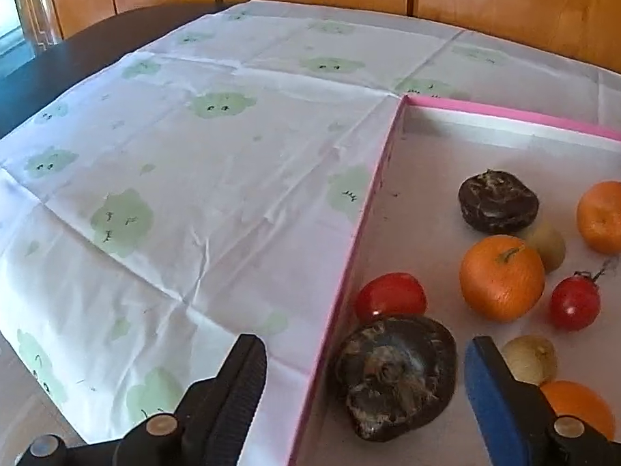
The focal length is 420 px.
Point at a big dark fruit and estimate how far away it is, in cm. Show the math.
Position in the image: (394, 370)
Edge pixels: (339, 397), (455, 348)
Size in pixels = sqrt((455 - 339)^2 + (397 - 348)^2) = 126 px
Actual size ≈ 4.6 cm
Depth = focal length * actual size / size in pixels = 420 * 4.6 / 126 = 15.3 cm
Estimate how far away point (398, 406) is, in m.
0.14
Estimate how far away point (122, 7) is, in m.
0.78
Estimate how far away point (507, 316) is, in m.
0.18
